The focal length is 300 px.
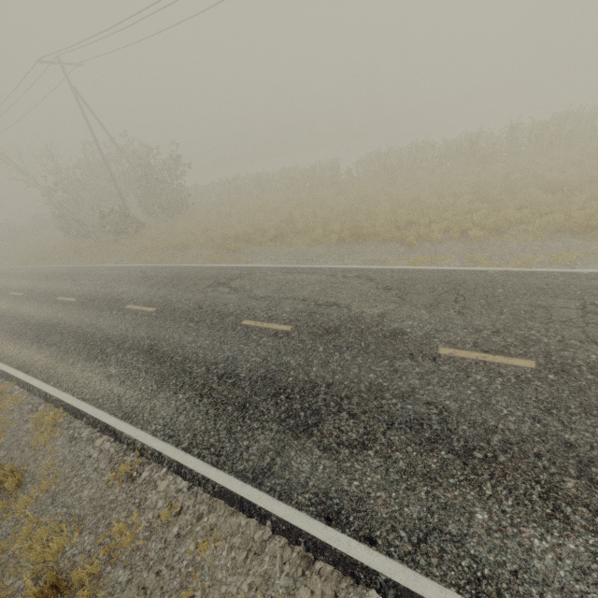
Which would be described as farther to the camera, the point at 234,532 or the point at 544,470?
the point at 234,532

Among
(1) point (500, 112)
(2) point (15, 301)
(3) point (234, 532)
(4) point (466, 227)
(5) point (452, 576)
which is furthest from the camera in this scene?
(1) point (500, 112)

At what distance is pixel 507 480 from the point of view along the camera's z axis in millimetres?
3826

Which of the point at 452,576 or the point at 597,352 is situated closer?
the point at 452,576

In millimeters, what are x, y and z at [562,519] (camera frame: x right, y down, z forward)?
(3000, 2501, 3398)

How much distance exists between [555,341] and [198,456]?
6727 millimetres

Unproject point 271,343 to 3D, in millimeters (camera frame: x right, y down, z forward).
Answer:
(-680, 1094, 7371)

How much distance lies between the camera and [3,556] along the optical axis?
15.8 ft

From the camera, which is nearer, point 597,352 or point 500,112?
point 597,352

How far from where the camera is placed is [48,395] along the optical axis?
26.4 feet

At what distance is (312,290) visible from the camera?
9195 millimetres

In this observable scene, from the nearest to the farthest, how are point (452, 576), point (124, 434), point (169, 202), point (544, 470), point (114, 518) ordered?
1. point (452, 576)
2. point (544, 470)
3. point (114, 518)
4. point (124, 434)
5. point (169, 202)

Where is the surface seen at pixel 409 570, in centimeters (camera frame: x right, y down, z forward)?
(126, 308, 339)

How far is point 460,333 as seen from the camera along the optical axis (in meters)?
6.14

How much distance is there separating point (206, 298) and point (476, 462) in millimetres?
8766

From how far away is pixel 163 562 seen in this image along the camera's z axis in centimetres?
419

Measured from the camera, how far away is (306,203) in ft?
61.6

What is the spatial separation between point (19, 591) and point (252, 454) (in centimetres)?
370

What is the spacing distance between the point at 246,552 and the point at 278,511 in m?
0.63

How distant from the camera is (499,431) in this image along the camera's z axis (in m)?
4.34

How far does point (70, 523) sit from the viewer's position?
4.99 meters

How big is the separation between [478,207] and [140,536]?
14.2 m

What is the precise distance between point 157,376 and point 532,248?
10.9 m
